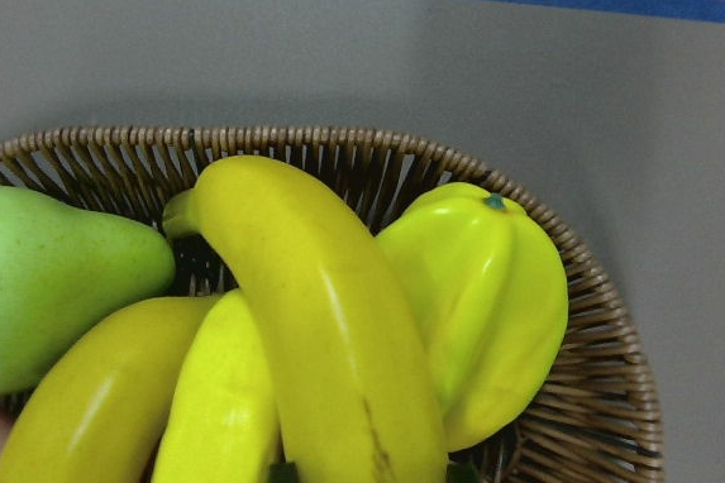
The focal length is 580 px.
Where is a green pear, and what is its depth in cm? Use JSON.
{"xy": [20, 268], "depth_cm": 18.3}
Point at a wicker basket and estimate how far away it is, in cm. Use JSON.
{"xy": [591, 426], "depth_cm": 21.2}
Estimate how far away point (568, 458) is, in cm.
21.7
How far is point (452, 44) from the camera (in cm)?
25.0
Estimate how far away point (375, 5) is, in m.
0.25
